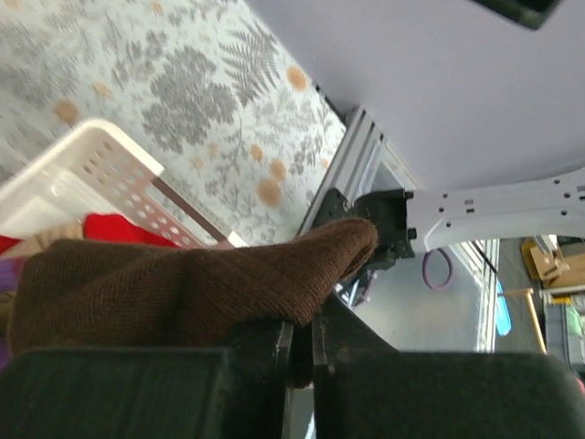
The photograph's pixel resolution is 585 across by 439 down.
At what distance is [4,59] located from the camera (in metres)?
0.350

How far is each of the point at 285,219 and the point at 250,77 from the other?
20.8 cm

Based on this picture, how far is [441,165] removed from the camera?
0.771 meters

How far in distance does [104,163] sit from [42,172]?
0.048 m

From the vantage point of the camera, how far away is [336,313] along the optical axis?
0.095 m

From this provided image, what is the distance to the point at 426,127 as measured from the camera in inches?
28.43

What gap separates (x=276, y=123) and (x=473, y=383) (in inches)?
21.89

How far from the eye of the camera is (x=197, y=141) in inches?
18.32

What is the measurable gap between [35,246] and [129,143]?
10.3 cm

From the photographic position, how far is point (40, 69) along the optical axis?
0.369 metres

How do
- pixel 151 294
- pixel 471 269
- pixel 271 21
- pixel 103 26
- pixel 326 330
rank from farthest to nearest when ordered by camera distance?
1. pixel 471 269
2. pixel 271 21
3. pixel 103 26
4. pixel 151 294
5. pixel 326 330

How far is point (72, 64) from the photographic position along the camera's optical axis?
1.277 feet

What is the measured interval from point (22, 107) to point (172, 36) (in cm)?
20.1

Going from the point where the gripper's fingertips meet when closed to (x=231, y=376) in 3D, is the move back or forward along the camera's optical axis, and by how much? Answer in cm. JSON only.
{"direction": "back", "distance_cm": 11.5}

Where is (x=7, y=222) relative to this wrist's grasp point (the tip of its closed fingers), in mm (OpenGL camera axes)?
(-227, 18, -166)

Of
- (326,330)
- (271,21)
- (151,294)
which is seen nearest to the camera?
(326,330)

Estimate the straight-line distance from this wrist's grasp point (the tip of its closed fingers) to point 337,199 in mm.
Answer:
455

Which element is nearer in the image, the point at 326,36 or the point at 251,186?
the point at 251,186

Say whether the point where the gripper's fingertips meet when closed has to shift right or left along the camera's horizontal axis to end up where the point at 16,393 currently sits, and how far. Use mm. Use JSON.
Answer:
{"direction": "left", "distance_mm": 28}

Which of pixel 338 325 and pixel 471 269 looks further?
pixel 471 269

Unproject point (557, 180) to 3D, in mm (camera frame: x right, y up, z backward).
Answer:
(274, 40, -389)

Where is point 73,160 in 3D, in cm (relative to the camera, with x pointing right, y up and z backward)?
(-18.5, 5.0, -34.1)

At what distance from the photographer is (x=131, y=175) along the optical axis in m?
0.334

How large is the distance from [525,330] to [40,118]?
11.695ft

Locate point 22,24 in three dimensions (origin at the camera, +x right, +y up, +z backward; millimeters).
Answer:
(-246, 178, -368)

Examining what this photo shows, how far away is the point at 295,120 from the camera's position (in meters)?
0.597

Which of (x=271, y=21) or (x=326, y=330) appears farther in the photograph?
(x=271, y=21)
